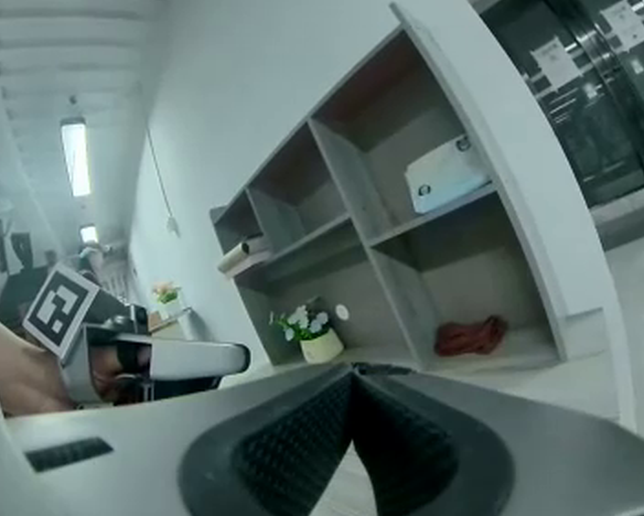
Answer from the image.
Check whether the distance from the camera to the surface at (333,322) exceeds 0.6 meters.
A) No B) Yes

B)

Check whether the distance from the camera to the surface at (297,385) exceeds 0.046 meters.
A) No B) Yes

B)

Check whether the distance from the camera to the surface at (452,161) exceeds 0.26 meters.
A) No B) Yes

B)

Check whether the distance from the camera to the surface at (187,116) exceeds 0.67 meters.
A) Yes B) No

A)

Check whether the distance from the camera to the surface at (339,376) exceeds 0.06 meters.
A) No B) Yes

B)

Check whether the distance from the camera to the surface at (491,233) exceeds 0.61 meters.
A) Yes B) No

B)

